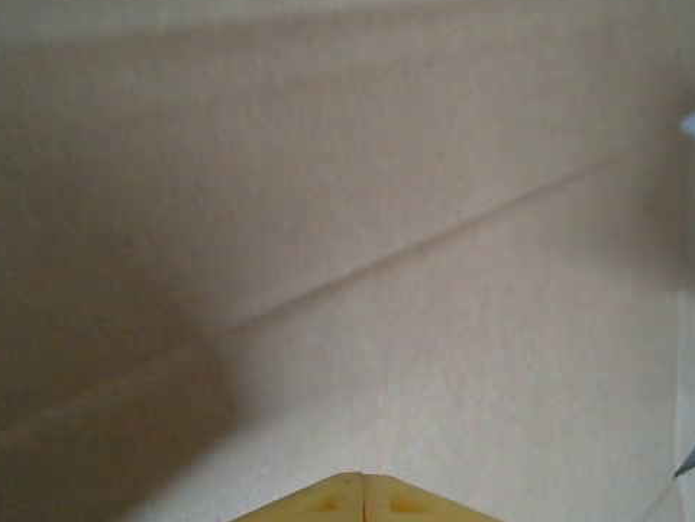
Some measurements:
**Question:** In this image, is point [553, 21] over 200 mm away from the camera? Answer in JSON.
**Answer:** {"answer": false}

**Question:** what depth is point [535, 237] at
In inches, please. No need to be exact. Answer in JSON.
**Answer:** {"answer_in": 7}

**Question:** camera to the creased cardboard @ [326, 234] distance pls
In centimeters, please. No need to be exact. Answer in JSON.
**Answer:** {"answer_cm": 12}

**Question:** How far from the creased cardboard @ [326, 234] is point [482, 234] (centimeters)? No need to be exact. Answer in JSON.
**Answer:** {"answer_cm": 5}

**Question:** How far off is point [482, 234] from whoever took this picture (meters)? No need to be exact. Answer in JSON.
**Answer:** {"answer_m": 0.16}

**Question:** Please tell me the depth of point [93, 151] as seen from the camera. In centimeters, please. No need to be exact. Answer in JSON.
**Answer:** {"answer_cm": 9}

